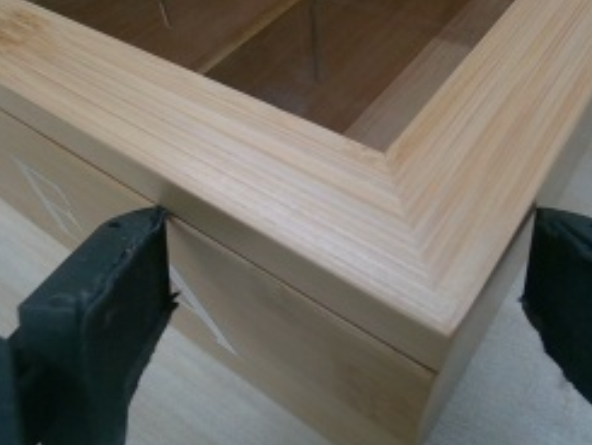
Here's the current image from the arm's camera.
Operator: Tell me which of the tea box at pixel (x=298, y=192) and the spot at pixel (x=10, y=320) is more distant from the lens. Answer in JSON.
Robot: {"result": "spot at pixel (x=10, y=320)"}
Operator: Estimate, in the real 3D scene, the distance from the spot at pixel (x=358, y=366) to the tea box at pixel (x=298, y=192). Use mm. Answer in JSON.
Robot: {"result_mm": 30}
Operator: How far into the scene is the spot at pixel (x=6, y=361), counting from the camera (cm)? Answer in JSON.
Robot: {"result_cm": 6.0}
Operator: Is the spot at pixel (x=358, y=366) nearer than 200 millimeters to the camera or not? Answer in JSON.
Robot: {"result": true}
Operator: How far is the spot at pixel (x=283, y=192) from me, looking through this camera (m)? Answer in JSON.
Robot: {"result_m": 0.076}
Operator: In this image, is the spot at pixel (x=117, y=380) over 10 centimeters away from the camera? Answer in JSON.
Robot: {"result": false}
